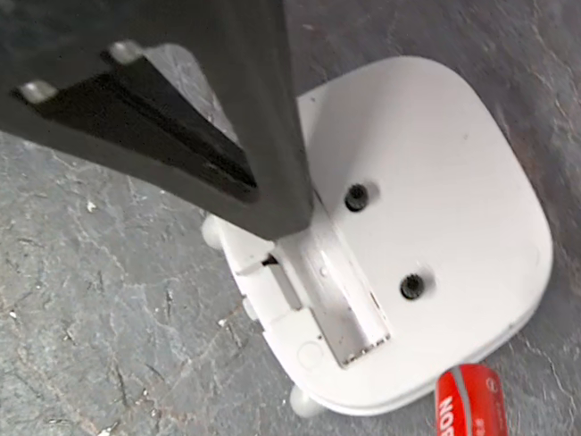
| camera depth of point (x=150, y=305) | 22.2cm. |
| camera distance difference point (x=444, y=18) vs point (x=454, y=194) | 5.5cm. |
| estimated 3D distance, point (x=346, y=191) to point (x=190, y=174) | 4.8cm. |
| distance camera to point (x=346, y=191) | 18.6cm. |
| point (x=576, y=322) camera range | 19.7cm. |
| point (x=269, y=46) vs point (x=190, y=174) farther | Point (x=190, y=174). |
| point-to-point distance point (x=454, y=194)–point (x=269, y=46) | 7.7cm. |
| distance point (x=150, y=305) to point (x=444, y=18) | 14.4cm. |
